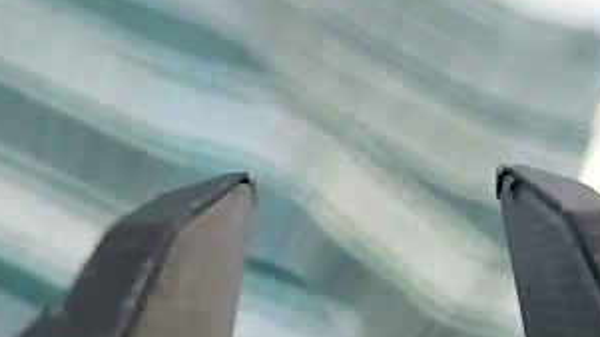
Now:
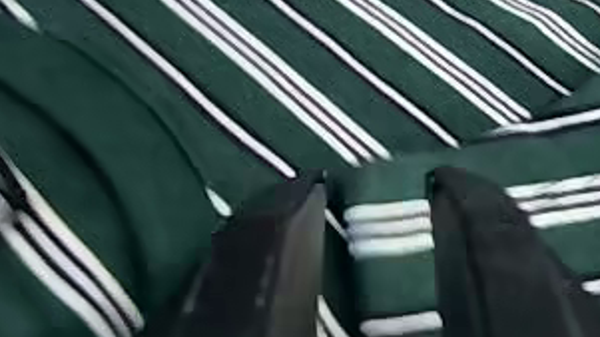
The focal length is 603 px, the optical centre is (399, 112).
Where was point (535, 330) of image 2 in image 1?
on the gripper
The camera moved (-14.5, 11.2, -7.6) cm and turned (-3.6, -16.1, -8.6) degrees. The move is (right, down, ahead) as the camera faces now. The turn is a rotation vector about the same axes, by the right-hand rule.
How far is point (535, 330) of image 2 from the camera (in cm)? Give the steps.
Same point in image 1: it moves with the camera, so can't triangulate
Depth ≈ 6.3 cm
